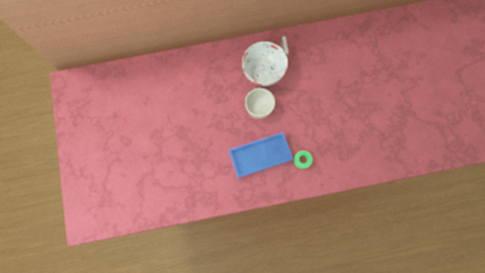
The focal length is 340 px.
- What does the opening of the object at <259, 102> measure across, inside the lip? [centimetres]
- roughly 9 cm
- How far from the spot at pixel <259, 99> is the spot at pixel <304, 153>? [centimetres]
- roughly 25 cm
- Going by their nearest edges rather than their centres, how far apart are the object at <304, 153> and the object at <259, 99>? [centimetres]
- roughly 16 cm
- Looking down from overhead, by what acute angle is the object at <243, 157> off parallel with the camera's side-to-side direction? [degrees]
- roughly 19 degrees
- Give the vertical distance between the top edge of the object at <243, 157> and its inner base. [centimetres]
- roughly 1 cm
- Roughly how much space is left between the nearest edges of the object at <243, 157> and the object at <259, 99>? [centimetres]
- roughly 7 cm
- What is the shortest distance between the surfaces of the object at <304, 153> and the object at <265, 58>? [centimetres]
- roughly 25 cm
